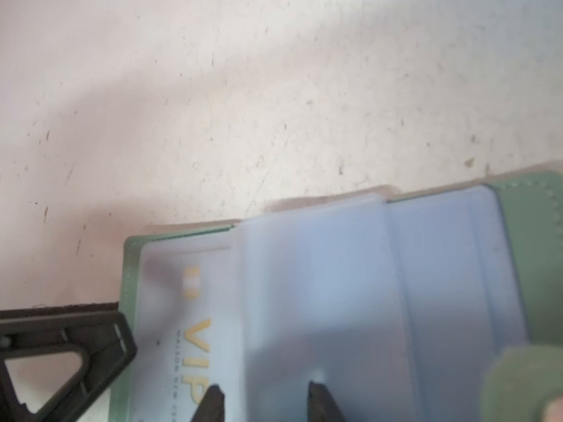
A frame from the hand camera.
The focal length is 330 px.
Q: My fingers vs the card holder at (542, 246): how far apart, left to right? [cm] No need to be exact.
A: Right by 7 cm
Q: Lateral offset direction of the pale card at (185, 328) relative to the TCP: left or right?
A: Left
Q: Along the approach direction, how far must the gripper still advance to reach the pale card at (185, 328)? [cm] No need to be exact.
A: 4 cm
